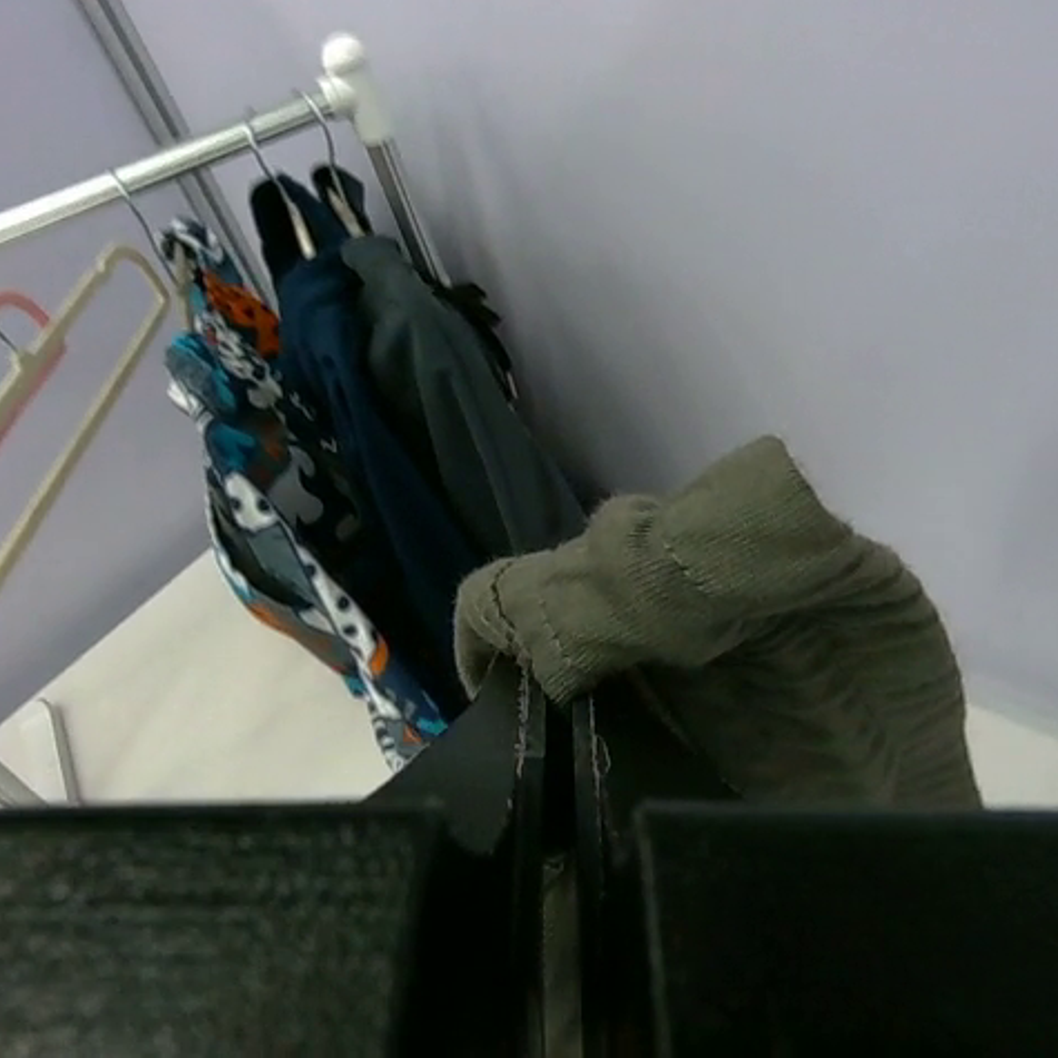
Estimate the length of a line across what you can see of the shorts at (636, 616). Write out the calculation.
True size ≈ 7.0 cm
Opposite edges: (458, 611), (943, 626)
Size in pixels = √((943 - 458)² + (626 - 611)²) = 485 px
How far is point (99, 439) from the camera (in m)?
0.955
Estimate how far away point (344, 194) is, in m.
0.623
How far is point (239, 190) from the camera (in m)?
0.909
